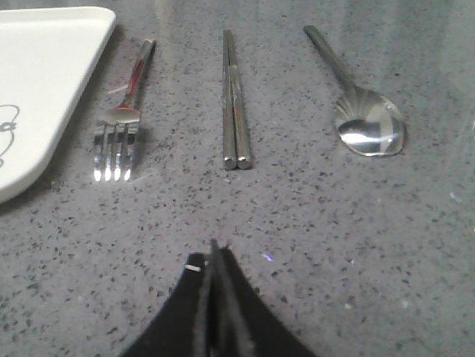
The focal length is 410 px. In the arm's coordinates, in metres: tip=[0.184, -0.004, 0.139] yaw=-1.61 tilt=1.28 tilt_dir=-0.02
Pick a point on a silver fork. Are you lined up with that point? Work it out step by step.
Silver fork: at (117, 140)
Spot straight below the gripper: (223, 345)
Error right in the picture ≈ -0.054 m
Error up in the picture ≈ 0.119 m
Picture right, in the arm's axes = (cos(yaw), sin(yaw)) = (cos(-1.61), sin(-1.61)) = (-0.039, -0.999)
Picture up, in the arm's axes = (-sin(yaw), cos(yaw)) = (0.999, -0.039)
Move = error right × picture right + error up × picture up = -0.054 × (-0.039, -0.999) + 0.119 × (0.999, -0.039) = (0.121, 0.049) m
New position = tip + move = (0.184, -0.004) + (0.121, 0.049) = (0.305, 0.045) m
Length of the move = √(0.121² + 0.049²) = 0.131 m
Lined up (within 0.02 m)? 0.131 ≥ 0.02, so no
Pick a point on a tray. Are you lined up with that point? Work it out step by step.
Tray: at (17, 67)
Spot straight below the gripper: (223, 345)
Error right in the picture ≈ -0.147 m
Error up in the picture ≈ 0.224 m
Picture right, in the arm's axes = (cos(yaw), sin(yaw)) = (cos(-1.61), sin(-1.61)) = (-0.039, -0.999)
Picture up, in the arm's axes = (-sin(yaw), cos(yaw)) = (0.999, -0.039)
Move = error right × picture right + error up × picture up = -0.147 × (-0.039, -0.999) + 0.224 × (0.999, -0.039) = (0.230, 0.138) m
New position = tip + move = (0.184, -0.004) + (0.230, 0.138) = (0.414, 0.134) m
Length of the move = √(0.230² + 0.138²) = 0.268 m
Lined up (within 0.02 m)? 0.268 ≥ 0.02, so no
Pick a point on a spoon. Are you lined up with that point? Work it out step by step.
Spoon: at (370, 123)
Spot straight below the gripper: (223, 345)
Error right in the picture ≈ 0.087 m
Error up in the picture ≈ 0.127 m
Picture right, in the arm's axes = (cos(yaw), sin(yaw)) = (cos(-1.61), sin(-1.61)) = (-0.039, -0.999)
Picture up, in the arm's axes = (-sin(yaw), cos(yaw)) = (0.999, -0.039)
Move = error right × picture right + error up × picture up = 0.087 × (-0.039, -0.999) + 0.127 × (0.999, -0.039) = (0.123, -0.092) m
New position = tip + move = (0.184, -0.004) + (0.123, -0.092) = (0.307, -0.096) m
Length of the move = √(0.123² + (-0.092)²) = 0.154 m
Lined up (within 0.02 m)? 0.154 ≥ 0.02, so no
